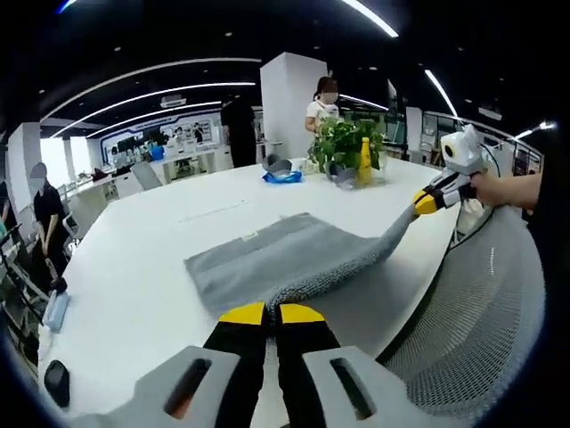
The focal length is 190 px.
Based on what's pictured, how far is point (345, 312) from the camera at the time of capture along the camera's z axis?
239mm

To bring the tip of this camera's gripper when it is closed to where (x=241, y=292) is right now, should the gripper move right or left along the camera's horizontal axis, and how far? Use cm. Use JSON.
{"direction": "left", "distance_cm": 5.7}

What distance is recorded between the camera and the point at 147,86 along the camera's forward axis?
9.640 feet

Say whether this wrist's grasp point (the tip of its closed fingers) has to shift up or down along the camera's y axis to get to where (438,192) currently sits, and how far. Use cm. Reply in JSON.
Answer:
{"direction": "up", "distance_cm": 9.3}

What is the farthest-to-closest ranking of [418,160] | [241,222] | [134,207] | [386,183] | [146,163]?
[418,160] > [146,163] > [386,183] > [134,207] > [241,222]

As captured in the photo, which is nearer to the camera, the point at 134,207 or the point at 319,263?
the point at 319,263

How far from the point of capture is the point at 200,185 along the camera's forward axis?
888 millimetres

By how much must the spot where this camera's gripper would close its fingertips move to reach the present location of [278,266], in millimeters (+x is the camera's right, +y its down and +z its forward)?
(3, 41, 218)

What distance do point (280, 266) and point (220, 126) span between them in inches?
146.88

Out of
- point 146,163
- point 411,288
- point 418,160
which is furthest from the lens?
point 418,160

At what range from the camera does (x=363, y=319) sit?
22.2cm

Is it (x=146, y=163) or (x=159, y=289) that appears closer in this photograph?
(x=159, y=289)

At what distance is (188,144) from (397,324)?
141.30 inches

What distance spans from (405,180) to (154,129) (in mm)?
6275

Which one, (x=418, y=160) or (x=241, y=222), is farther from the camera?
(x=418, y=160)

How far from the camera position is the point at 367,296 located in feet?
0.852

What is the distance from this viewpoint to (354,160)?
0.729m

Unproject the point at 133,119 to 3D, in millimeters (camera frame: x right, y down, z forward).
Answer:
(-4641, -3109, 4092)

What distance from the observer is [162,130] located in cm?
457.7

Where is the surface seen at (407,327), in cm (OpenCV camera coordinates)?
(19.1, 16.3, 19.2)

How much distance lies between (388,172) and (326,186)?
0.561 metres

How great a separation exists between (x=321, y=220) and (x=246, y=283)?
0.277 meters

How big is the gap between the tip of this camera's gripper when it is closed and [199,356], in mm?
79

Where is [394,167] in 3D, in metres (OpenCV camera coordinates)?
(0.872, -0.370, 1.172)

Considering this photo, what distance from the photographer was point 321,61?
2.868m

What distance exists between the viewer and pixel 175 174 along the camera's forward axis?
4369mm

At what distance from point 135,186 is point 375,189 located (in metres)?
2.791
